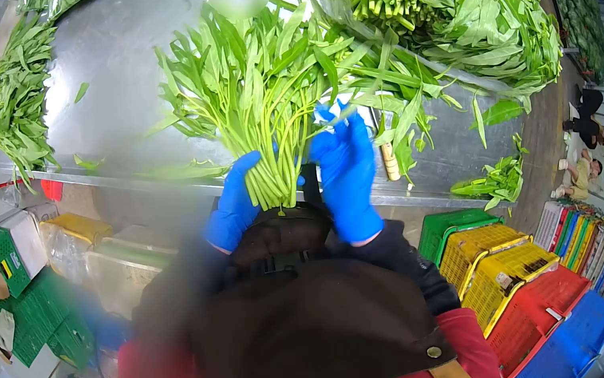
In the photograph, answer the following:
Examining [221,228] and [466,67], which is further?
[466,67]

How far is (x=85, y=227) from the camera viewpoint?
105.6 cm

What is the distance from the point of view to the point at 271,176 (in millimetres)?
362

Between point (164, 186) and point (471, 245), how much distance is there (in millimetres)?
1286

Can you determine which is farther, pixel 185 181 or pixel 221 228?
pixel 185 181

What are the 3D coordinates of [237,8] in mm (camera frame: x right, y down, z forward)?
(-123, -360, 381)

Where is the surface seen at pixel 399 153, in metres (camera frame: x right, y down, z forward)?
(0.208, -0.075, 0.495)

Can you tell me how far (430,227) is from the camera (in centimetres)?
134.2

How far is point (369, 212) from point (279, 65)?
269 mm

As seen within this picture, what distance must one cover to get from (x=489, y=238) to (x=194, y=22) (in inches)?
60.18

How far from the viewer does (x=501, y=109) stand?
19.52 inches

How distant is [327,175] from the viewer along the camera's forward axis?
316 mm

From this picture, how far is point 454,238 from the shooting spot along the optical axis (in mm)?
1120

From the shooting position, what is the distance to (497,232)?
1095 mm

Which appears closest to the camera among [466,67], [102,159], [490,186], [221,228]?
[221,228]

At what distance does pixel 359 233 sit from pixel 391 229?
61 mm

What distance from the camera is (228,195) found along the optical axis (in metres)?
0.331

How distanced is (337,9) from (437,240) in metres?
1.350

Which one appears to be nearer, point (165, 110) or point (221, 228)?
point (221, 228)

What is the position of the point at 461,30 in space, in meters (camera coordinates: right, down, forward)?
(0.269, -0.256, 0.278)

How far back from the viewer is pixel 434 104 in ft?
1.569

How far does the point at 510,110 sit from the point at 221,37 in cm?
77.0

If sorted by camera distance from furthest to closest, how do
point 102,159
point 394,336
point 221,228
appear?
point 102,159, point 221,228, point 394,336
